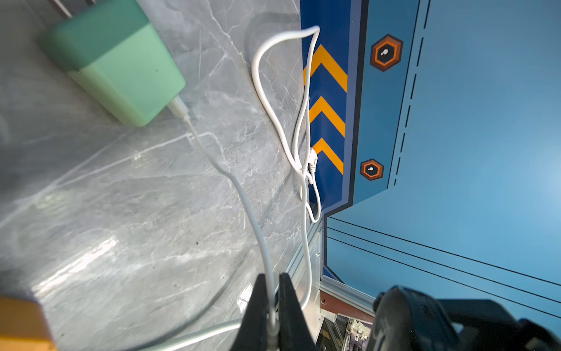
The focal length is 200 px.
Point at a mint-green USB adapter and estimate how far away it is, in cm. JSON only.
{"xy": [106, 45], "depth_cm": 8.8}
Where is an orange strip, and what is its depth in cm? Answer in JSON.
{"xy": [320, 146], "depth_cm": 44.7}
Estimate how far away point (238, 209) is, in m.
0.225
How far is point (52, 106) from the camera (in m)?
0.094
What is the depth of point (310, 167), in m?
0.460
